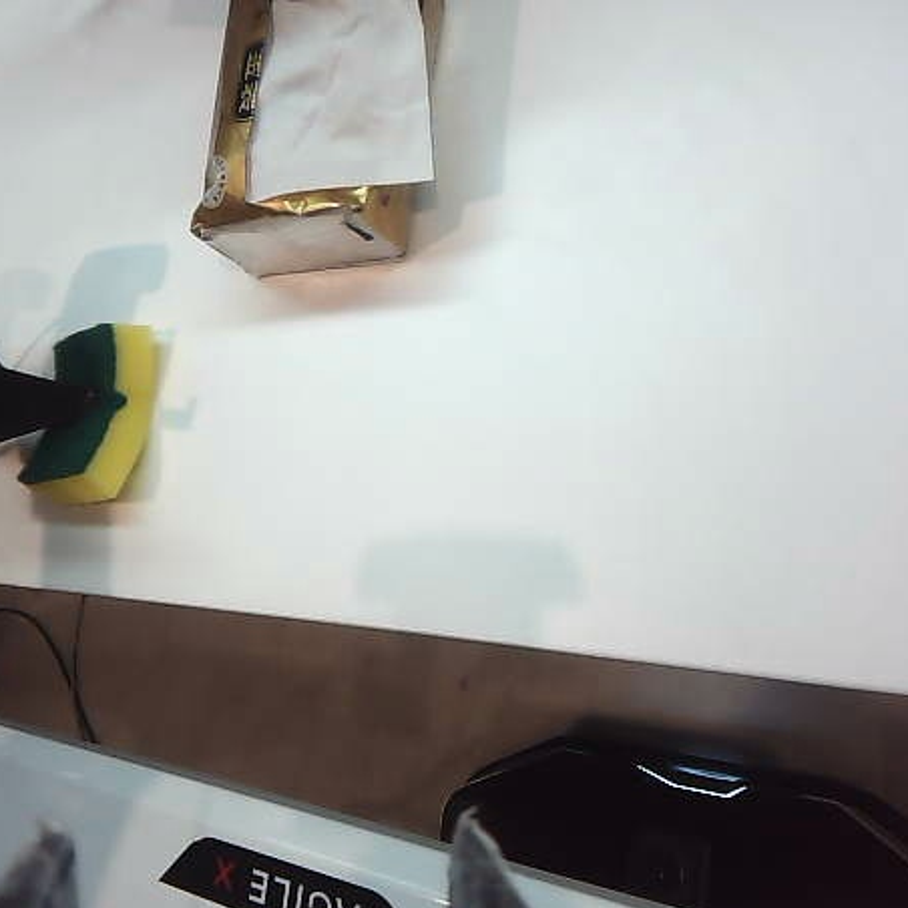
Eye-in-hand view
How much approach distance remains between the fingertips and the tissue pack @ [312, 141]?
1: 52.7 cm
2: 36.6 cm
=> 2
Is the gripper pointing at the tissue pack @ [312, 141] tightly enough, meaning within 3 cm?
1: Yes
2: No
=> 1
